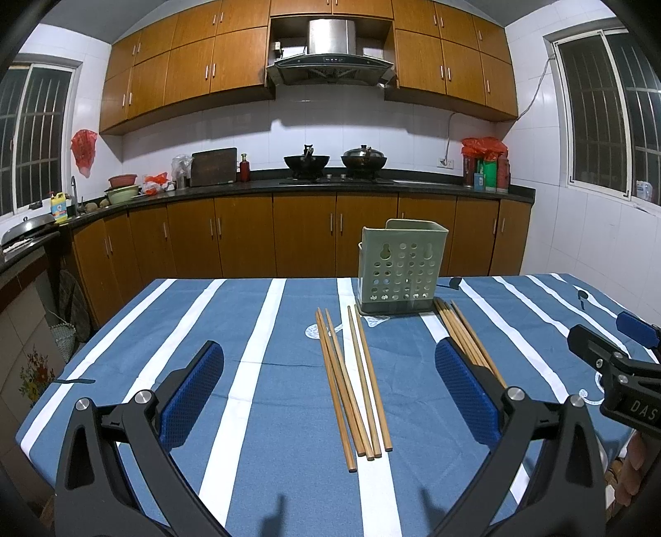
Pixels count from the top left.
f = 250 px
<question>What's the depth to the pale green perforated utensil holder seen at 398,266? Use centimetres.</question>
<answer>Roughly 37.2 cm</answer>
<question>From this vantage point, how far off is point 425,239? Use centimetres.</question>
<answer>Roughly 35.5 cm</answer>
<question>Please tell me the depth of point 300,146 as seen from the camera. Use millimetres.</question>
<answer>Roughly 1842 mm</answer>
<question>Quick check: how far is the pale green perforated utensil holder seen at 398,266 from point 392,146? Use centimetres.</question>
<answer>Roughly 182.9 cm</answer>
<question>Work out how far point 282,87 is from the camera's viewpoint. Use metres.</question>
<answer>Roughly 1.654 m</answer>
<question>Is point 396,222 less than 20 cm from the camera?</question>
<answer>No</answer>
